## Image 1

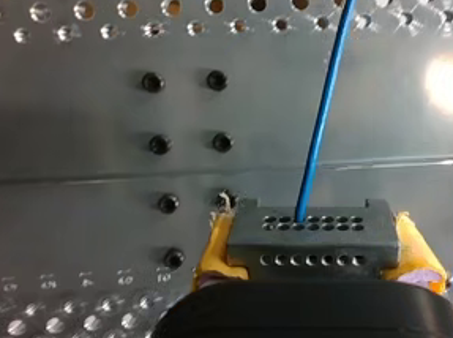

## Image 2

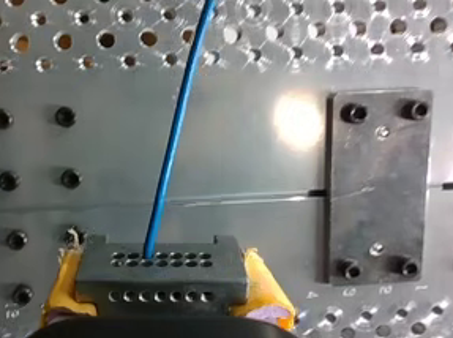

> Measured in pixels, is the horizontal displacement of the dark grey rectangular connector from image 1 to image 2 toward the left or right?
left
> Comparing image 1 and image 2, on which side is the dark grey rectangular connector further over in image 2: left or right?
left
